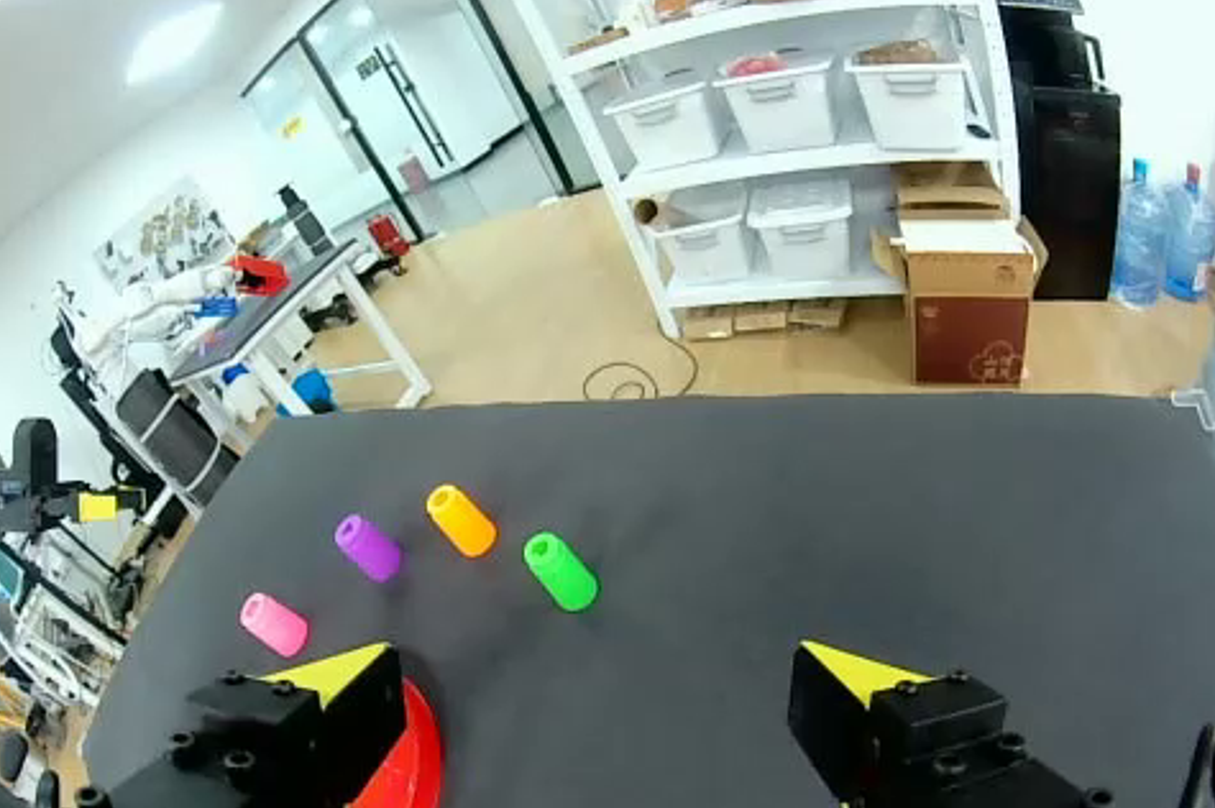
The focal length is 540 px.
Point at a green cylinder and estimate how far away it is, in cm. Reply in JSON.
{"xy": [551, 558], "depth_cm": 32.2}
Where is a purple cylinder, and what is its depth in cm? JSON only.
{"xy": [364, 543], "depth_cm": 40.2}
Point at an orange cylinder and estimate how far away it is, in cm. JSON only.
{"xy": [454, 512], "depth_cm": 39.2}
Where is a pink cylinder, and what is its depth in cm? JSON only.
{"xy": [272, 622], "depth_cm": 38.6}
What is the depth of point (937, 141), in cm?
100.1
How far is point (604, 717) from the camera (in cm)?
28.7
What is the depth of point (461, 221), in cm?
397.3
